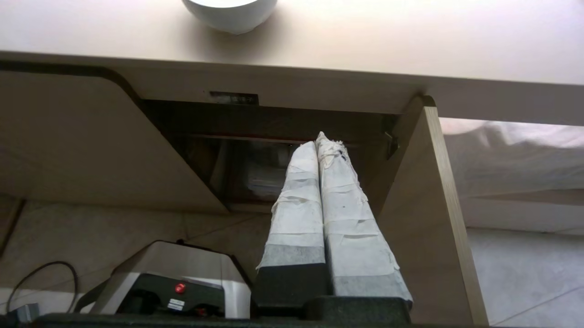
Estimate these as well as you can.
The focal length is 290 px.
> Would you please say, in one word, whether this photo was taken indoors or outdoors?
Indoors
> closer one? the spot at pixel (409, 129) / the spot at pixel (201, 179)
The spot at pixel (409, 129)
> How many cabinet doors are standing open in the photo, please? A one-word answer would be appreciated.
Two
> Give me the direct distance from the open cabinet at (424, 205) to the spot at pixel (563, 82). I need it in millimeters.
203 millimetres
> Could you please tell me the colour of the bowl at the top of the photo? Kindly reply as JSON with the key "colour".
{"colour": "white"}
